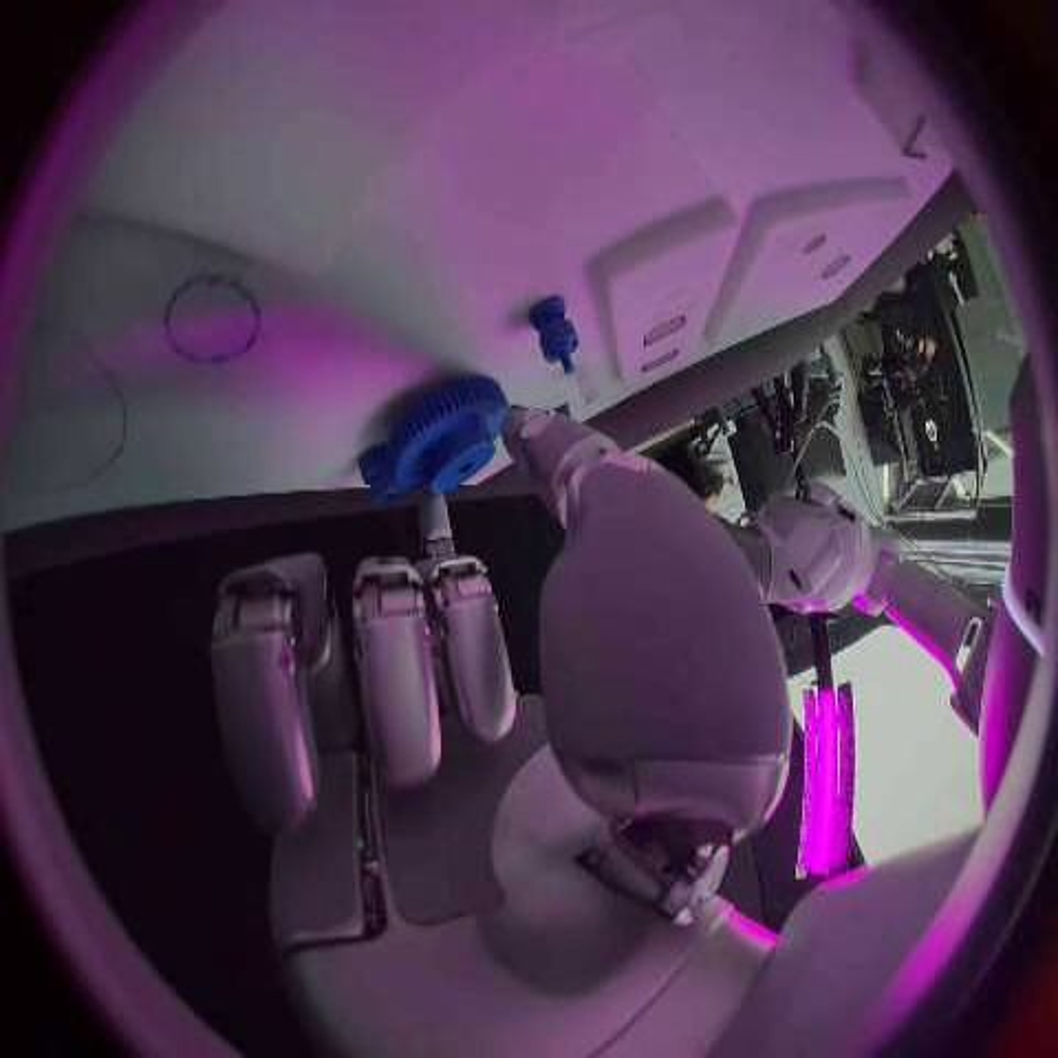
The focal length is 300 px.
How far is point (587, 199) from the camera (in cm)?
5.7
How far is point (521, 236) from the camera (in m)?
0.063
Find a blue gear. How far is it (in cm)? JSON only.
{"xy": [446, 435], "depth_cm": 12.2}
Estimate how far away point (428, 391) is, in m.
0.116
